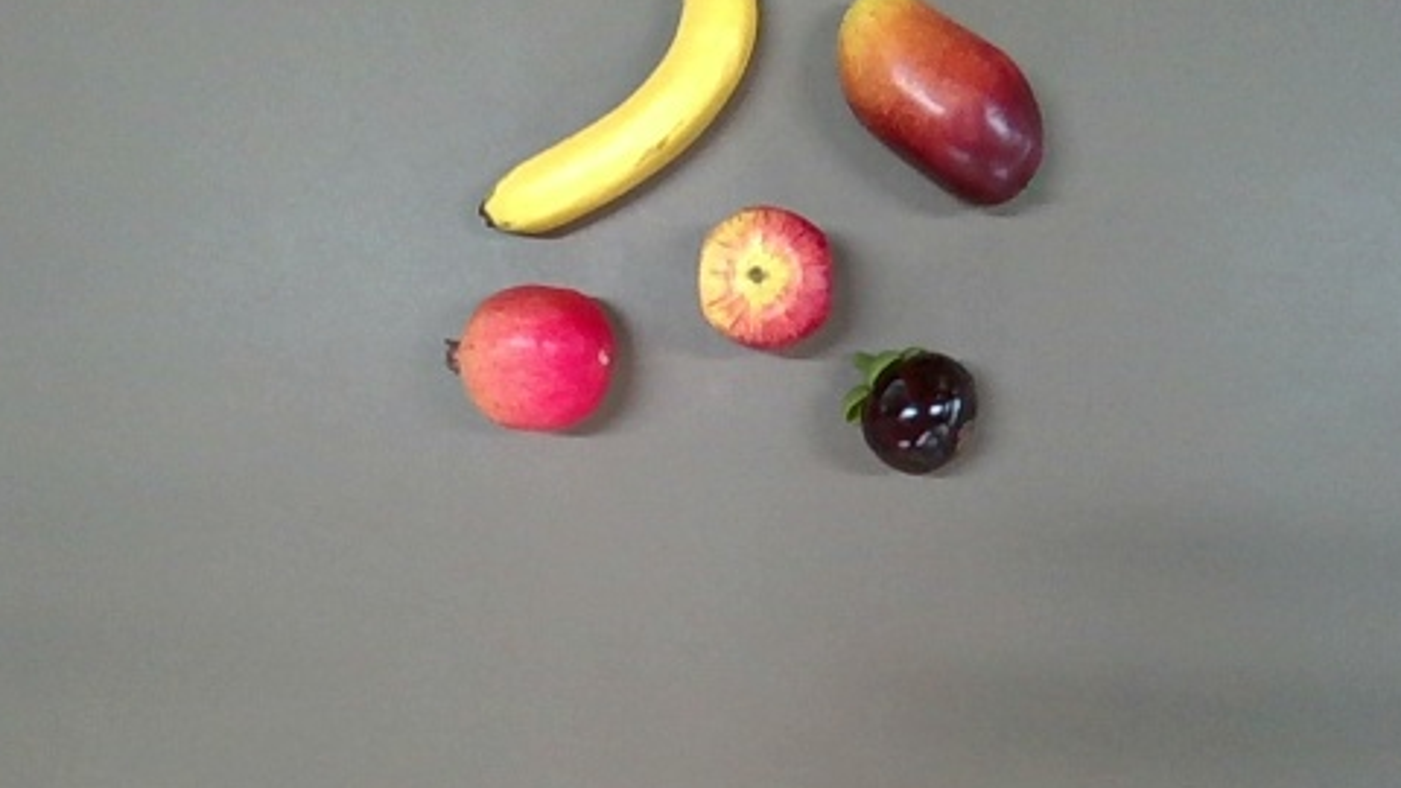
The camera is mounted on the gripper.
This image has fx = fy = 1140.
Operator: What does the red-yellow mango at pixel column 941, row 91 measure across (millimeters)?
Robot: Roughly 65 millimeters
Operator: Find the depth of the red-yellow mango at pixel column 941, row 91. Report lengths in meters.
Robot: Roughly 0.523 meters
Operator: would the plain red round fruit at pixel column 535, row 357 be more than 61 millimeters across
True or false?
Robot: True
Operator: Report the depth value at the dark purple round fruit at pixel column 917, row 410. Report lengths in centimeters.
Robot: Roughly 55.1 centimeters
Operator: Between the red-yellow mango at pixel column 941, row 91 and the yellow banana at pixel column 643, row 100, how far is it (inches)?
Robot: Roughly 5.8 inches
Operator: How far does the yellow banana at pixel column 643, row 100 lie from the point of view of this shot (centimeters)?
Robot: Roughly 56.6 centimeters
